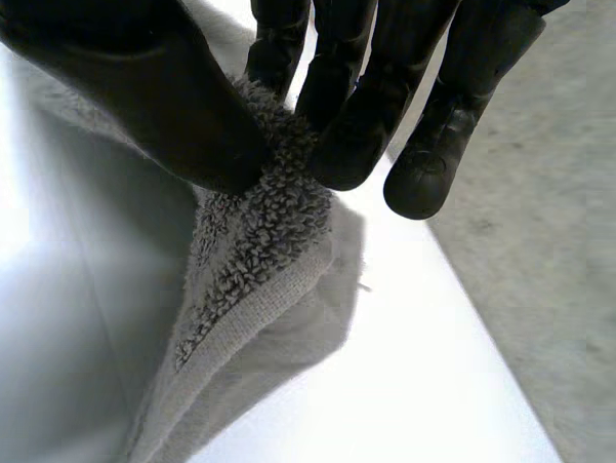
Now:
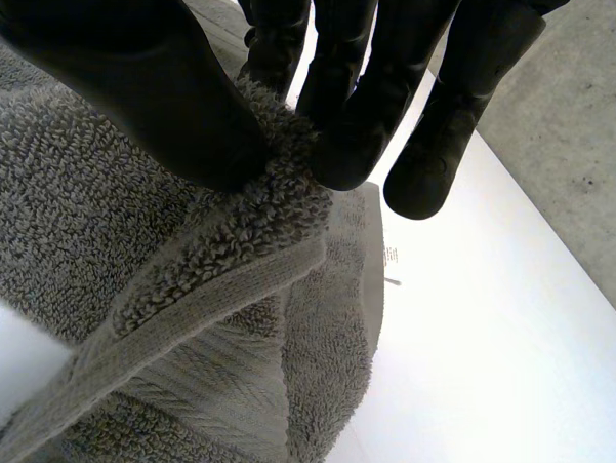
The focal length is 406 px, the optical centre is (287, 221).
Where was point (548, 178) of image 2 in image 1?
[452, 215]
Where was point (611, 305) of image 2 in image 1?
[495, 345]
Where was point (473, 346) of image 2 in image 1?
[343, 400]
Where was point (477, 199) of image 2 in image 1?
[378, 233]
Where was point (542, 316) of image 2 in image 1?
[426, 361]
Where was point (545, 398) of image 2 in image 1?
[415, 455]
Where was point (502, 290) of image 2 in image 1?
[388, 333]
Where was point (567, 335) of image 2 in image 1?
[448, 380]
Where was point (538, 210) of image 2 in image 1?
[440, 247]
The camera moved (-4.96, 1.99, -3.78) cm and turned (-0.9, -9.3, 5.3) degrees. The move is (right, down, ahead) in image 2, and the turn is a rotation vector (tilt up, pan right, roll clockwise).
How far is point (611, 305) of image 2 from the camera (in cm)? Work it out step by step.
In image 1: (495, 345)
Lens distortion: small
Corrected for the turn = (495, 345) rotated by (0.9, 9.3, -5.3) degrees = (597, 326)
Parallax in y = 326 − 305 = 21 px
Pixels from centre = 326 − 221 = 105 px
Depth = (focal length × move down − pixels from centre × move ahead) ÷ parallax = (406 × 1.99 − 105 × (-3.78)) ÷ 21 = (807.94 − (-396.9)) ÷ 21 = 1204.84 ÷ 21 = 57.4 cm
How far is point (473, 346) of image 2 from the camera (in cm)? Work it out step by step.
In image 1: (343, 400)
Lens distortion: small
Corrected for the turn = (343, 400) rotated by (0.9, 9.3, -5.3) degrees = (428, 390)
Parallax in x = 428 − 473 = -45 px
Pixels from centre = 428 − 287 = 141 px
Depth = (focal length × move right − pixels from centre × move ahead) ÷ parallax = (406 × (-4.96) − 141 × (-3.78)) ÷ (-45) = (-2013.76 − (-532.98)) ÷ (-45) = -1480.78 ÷ (-45) = 32.9 cm
